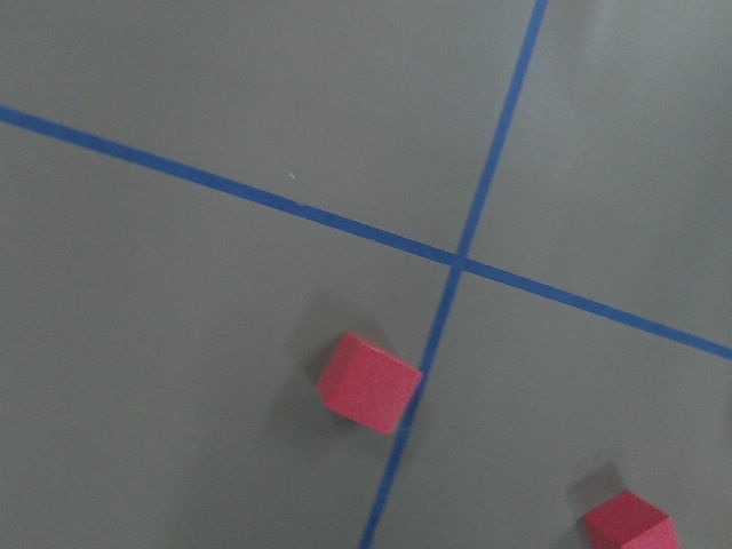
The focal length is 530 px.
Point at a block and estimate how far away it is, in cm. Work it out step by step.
Position in the image: (367, 383)
Opposite edges: (327, 364), (407, 404)
Apparent span = sqrt((407 - 327)^2 + (404 - 364)^2) = 89 px
Real span: about 6.5 cm
Distance from the camera = focal length * real span / apparent span = 530 * 6.5 / 89 = 38.7 cm
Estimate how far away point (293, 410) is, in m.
0.392
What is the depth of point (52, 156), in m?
0.346
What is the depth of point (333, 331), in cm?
39.6
